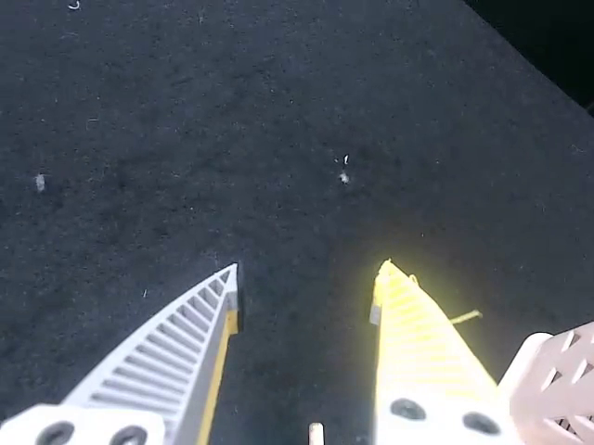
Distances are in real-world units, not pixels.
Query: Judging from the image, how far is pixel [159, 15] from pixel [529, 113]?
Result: Somewhere around 0.286 metres.
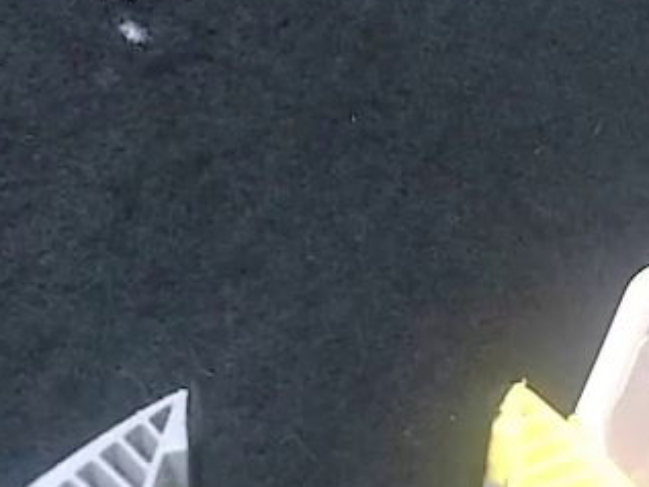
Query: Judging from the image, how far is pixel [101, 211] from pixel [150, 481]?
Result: Somewhere around 0.100 metres.
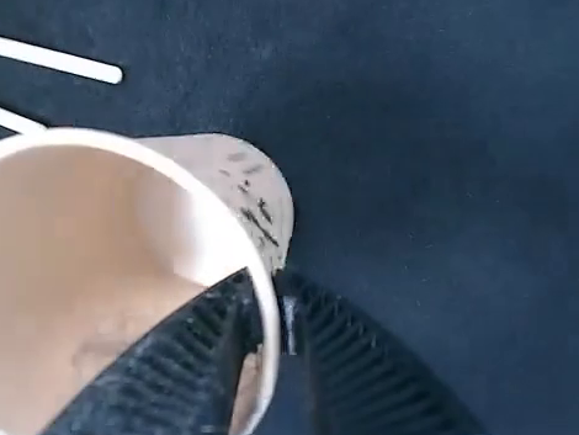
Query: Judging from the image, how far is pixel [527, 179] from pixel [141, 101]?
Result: Somewhere around 0.151 metres.
